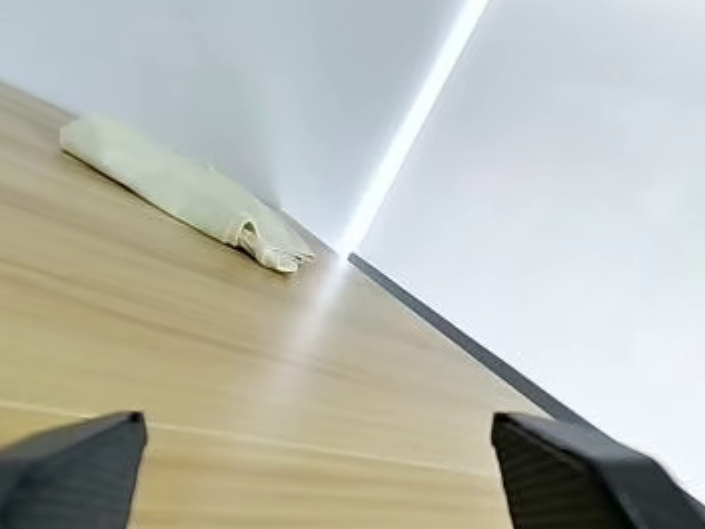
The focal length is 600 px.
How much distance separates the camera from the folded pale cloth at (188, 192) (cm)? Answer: It's roughly 56.0 cm from the lens.
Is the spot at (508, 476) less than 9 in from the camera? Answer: yep
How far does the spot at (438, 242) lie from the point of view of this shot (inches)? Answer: I'd estimate 36.0 in.
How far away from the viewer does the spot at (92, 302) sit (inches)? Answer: That's 11.3 in.
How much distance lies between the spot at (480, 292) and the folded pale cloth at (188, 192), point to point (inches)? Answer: Best guess: 17.7 in.
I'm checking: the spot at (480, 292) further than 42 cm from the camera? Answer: yep
